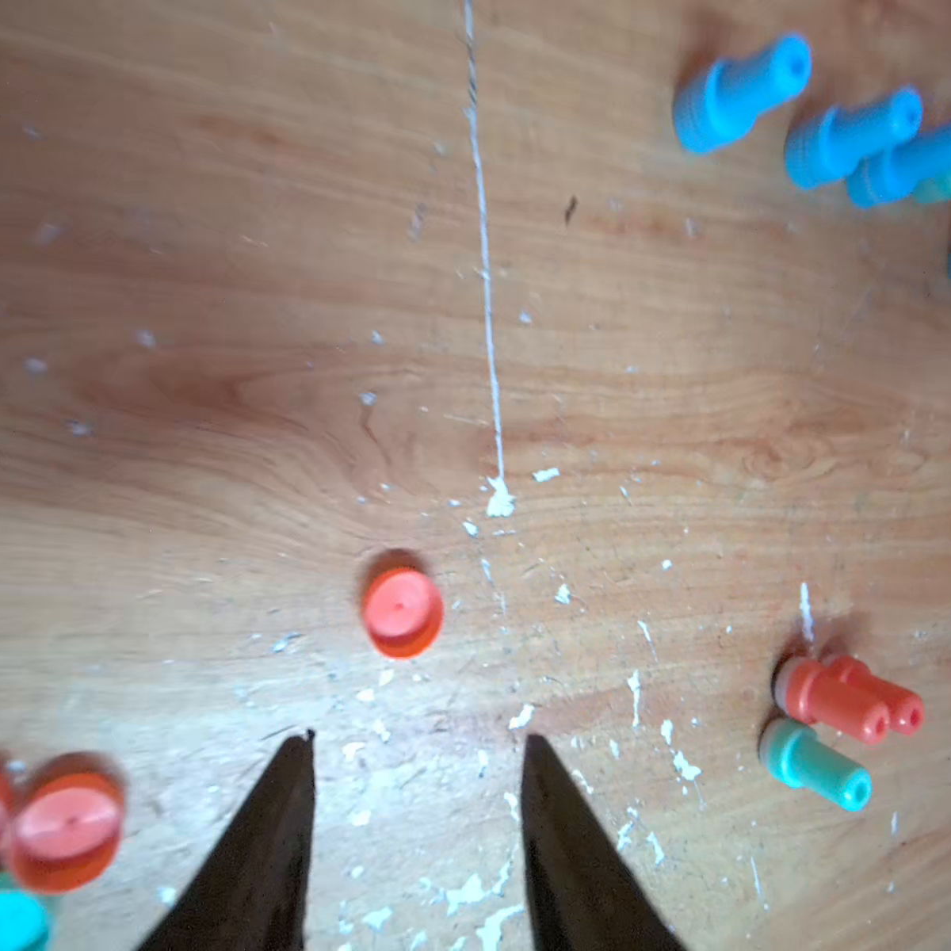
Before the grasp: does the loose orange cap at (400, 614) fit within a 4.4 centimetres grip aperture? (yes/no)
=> yes
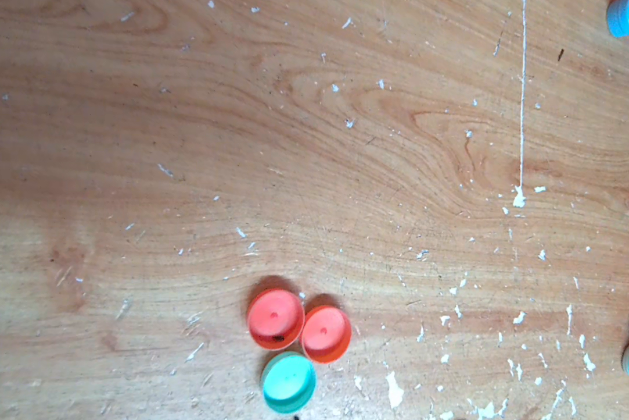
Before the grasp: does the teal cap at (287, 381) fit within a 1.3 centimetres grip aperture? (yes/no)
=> no
